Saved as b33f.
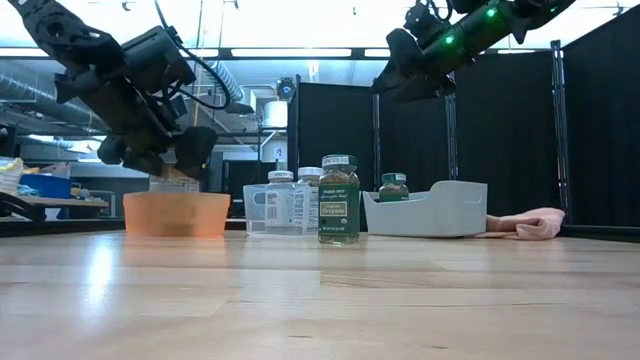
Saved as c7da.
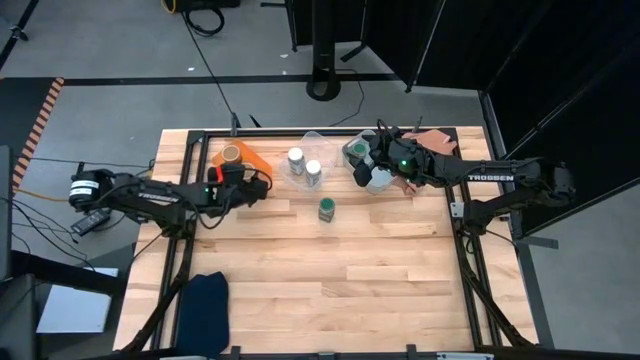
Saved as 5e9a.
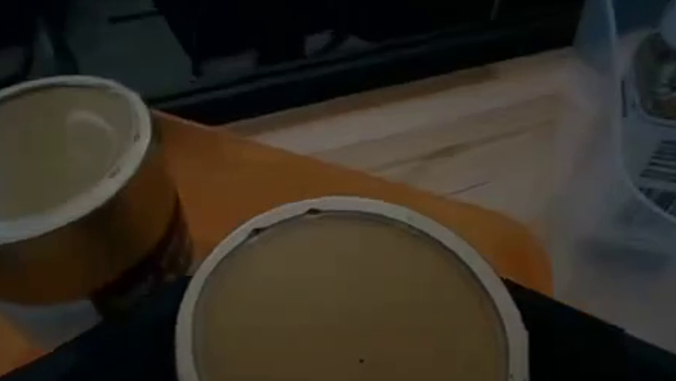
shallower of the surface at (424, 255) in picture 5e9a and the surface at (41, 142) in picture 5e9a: The surface at (424, 255) in picture 5e9a.
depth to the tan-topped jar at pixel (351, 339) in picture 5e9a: 8.2 centimetres.
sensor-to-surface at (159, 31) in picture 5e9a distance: 193.4 centimetres.
